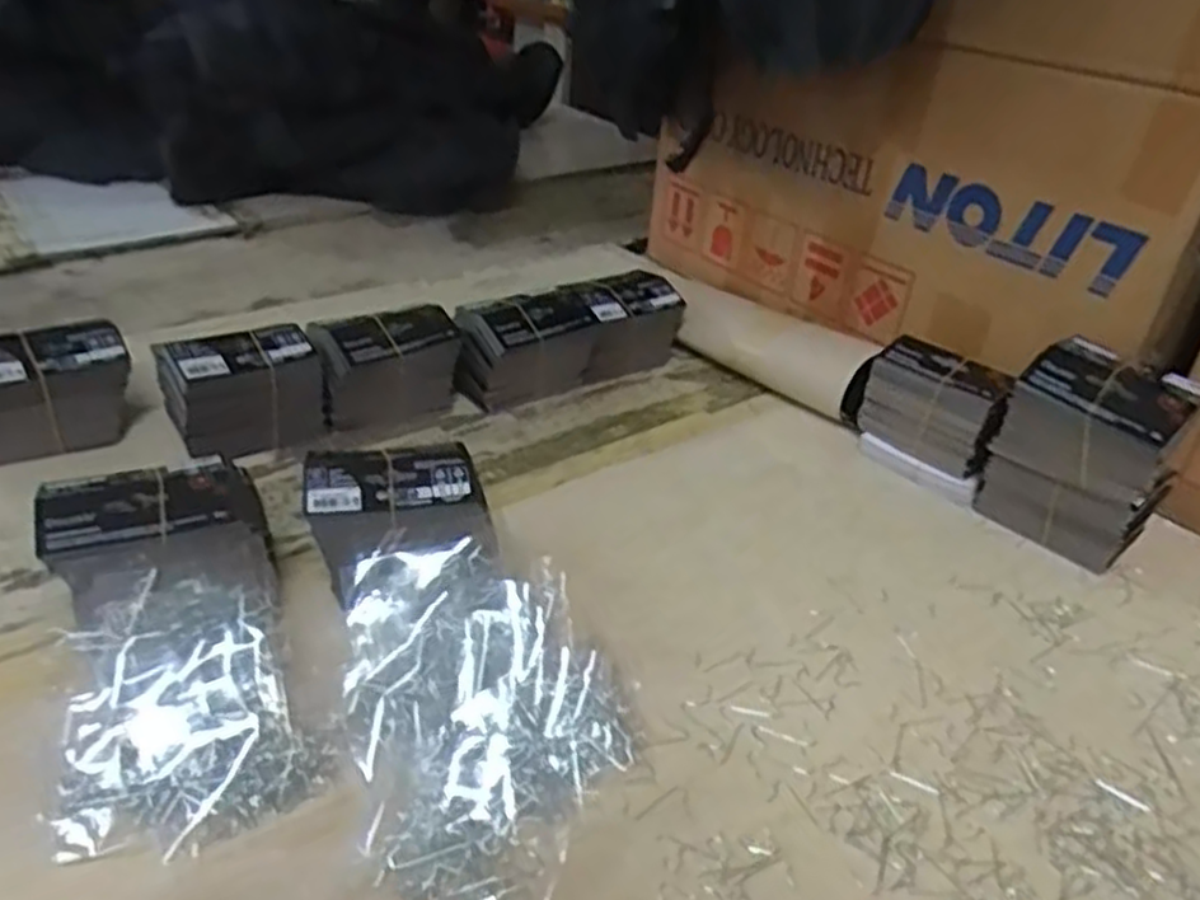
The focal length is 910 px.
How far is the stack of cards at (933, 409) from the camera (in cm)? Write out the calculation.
Endpoints: (864, 378), (997, 432)
Real span ≈ 11.7 cm
Span in pixels = √((997 − 864)² + (432 − 378)²) = 144 px
Depth = focal length × real span / span in pixels = 910 × 11.7 / 144 = 73.9 cm
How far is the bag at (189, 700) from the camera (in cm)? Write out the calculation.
Endpoints: (189, 579), (189, 855)
Real span ≈ 13.7 cm
Span in pixels = 855 − 579 = 276 px
Depth = focal length × real span / span in pixels = 910 × 13.7 / 276 = 45.2 cm
